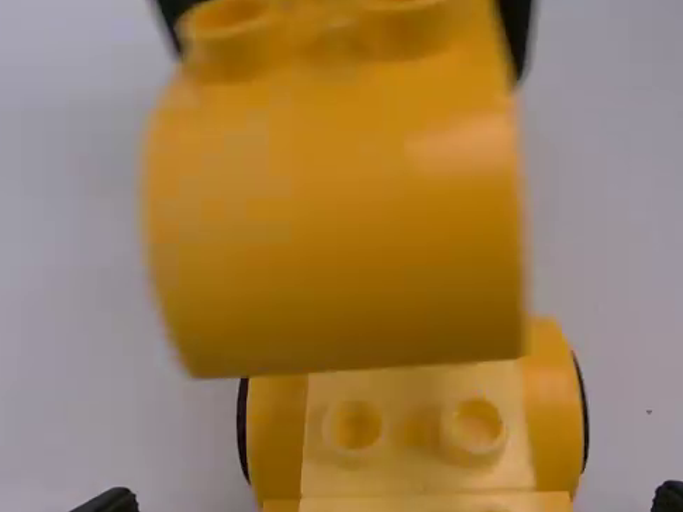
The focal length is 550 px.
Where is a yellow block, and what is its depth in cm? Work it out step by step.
Pixel: (333, 220)
Edge pixels: (144, 179), (516, 164)
Span in pixels = √((516 − 144)² + (179 − 164)²) = 372 px
Physical span ≈ 3.1 cm
Depth = focal length × physical span ÷ span in pixels = 550 × 3.1 ÷ 372 = 4.6 cm
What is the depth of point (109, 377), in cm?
13.0
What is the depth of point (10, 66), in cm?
22.3
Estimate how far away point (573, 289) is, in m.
0.14
